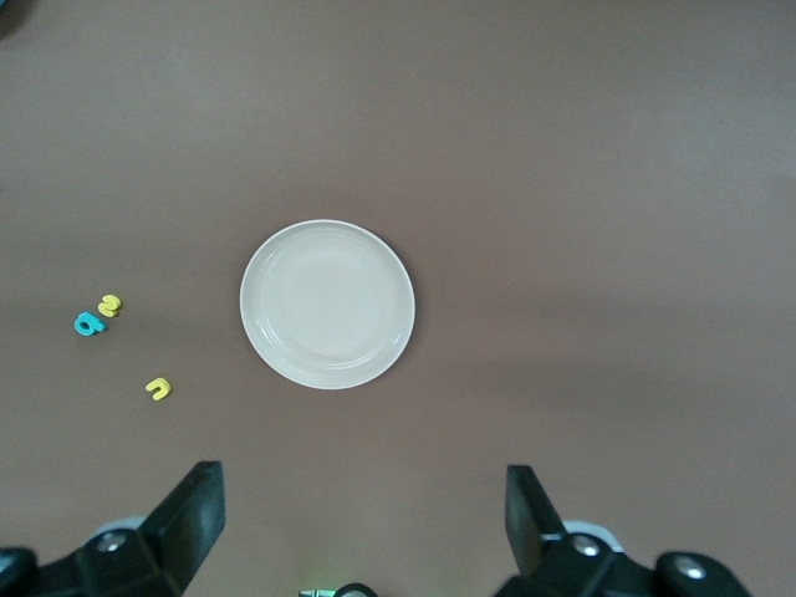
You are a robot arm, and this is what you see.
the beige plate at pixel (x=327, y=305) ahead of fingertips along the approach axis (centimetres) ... 40
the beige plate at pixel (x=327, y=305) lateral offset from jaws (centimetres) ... 7 left
